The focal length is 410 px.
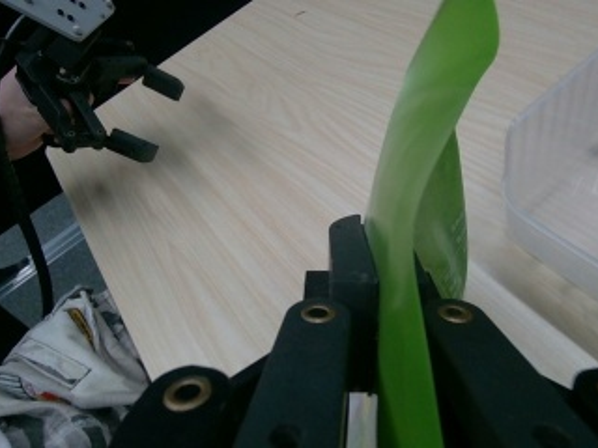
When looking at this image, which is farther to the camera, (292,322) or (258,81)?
(258,81)

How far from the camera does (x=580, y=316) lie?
241 millimetres

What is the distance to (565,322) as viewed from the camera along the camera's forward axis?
24.2 centimetres

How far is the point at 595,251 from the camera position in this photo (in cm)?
26.0

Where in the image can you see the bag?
(417,215)

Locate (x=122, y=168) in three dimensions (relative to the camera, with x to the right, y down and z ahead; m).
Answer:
(-0.202, -0.064, 0.482)

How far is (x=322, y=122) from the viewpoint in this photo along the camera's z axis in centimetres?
41.7

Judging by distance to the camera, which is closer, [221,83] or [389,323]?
[389,323]

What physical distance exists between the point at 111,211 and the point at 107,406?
0.20 metres

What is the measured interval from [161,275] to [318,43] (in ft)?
1.08

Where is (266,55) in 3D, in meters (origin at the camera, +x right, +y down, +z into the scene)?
(-0.040, -0.216, 0.520)

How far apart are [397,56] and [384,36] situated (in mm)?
46

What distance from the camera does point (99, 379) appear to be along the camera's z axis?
0.33 m

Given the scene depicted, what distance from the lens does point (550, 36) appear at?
1.247 ft

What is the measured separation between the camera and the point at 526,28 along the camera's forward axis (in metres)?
0.40

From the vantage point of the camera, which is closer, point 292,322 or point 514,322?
point 292,322

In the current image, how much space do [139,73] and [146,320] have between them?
242mm

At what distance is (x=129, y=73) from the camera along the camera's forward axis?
0.41 metres
